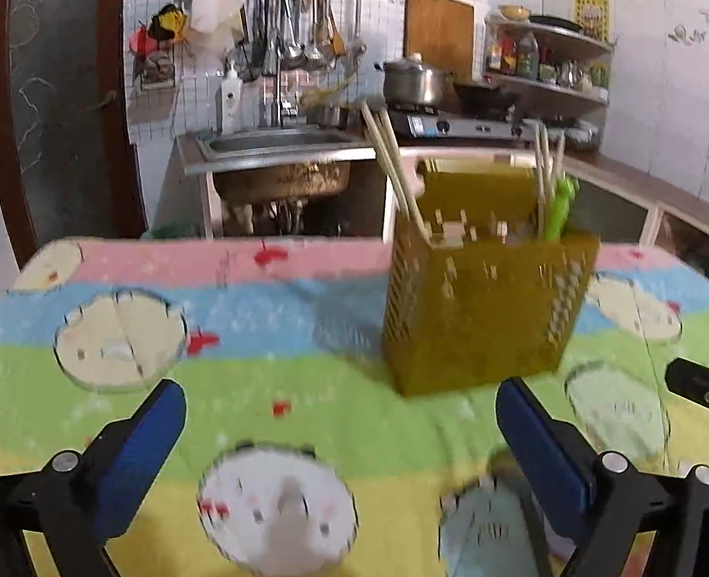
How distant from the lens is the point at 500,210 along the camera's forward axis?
0.303 metres

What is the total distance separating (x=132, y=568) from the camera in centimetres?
14.3

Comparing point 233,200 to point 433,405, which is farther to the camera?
point 233,200

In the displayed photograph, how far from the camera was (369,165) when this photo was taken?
1.199 m

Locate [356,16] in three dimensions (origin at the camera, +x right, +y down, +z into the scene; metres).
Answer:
(0.022, -1.145, 1.315)

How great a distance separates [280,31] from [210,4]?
1.013 ft

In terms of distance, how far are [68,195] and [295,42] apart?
3.614 ft

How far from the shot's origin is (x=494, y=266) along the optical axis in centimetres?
23.6

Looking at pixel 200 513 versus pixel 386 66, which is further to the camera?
pixel 386 66

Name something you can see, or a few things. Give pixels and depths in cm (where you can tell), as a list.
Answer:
- dark door [55, 69]: 91.7 cm
- green frog-topped utensil [561, 208]: 28.5 cm
- cartoon-print cloth [92, 377]: 25.5 cm
- dark yellow perforated utensil holder [487, 303]: 25.0 cm
- pot [413, 81]: 123.1 cm
- steel sink [277, 143]

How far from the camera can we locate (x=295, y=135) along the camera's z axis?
1.238 meters

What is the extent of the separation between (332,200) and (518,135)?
0.840 meters

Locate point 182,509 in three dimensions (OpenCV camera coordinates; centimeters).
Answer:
(-10.2, 13.5, 18.5)

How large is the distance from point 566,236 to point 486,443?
0.177 m

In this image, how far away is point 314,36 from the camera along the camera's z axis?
1.274 m

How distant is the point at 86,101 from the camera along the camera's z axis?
3.434 ft

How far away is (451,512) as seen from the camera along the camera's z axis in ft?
0.658

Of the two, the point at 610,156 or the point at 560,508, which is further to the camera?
the point at 610,156
